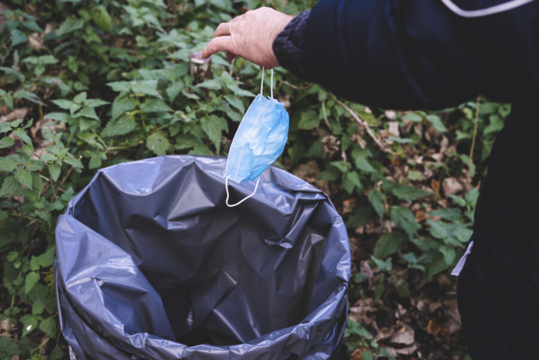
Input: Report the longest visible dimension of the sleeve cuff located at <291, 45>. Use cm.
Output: 8 centimetres.
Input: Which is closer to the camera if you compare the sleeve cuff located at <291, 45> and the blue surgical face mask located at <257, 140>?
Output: The sleeve cuff.
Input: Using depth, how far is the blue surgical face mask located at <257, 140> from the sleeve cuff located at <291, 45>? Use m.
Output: 0.24 metres.
